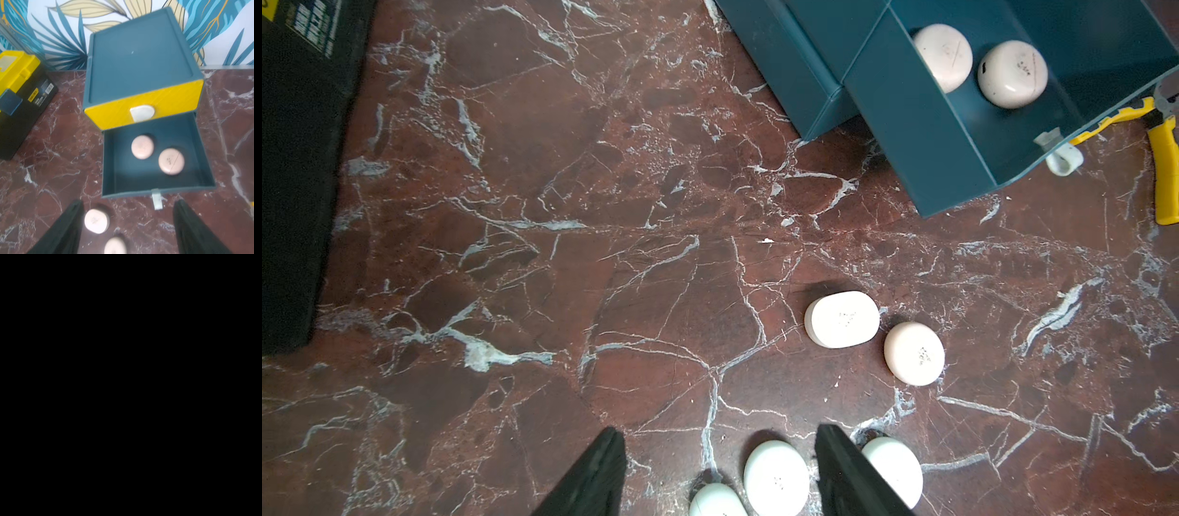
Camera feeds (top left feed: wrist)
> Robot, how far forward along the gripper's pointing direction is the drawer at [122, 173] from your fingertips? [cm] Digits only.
17.3
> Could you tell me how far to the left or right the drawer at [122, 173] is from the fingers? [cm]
left: 1.2
